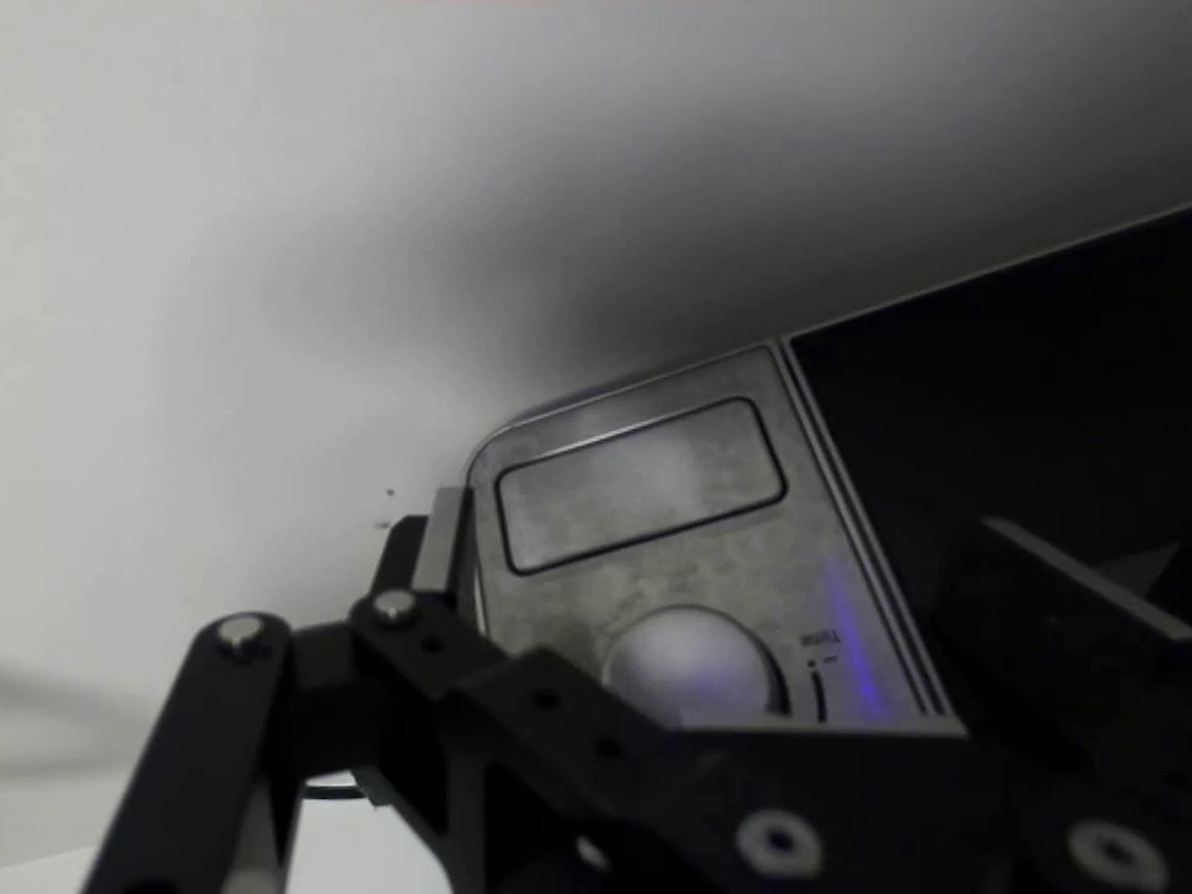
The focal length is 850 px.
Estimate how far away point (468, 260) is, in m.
0.177
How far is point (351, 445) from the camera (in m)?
0.223
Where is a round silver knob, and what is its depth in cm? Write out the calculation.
Pixel: (692, 663)
Edges: (604, 668), (776, 668)
Apparent size = 776 − 604 = 172 px
Real size ≈ 3.0 cm
Distance = focal length × real size ÷ apparent size = 850 × 3.0 ÷ 172 = 14.8 cm
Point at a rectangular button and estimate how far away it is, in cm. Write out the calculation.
Pixel: (640, 485)
Edges: (503, 525), (768, 445)
Apparent size = √((768 − 503)² + (525 − 445)²) = 277 px
Real size ≈ 5.9 cm
Distance = focal length × real size ÷ apparent size = 850 × 5.9 ÷ 277 = 18.1 cm
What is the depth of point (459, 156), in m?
0.156
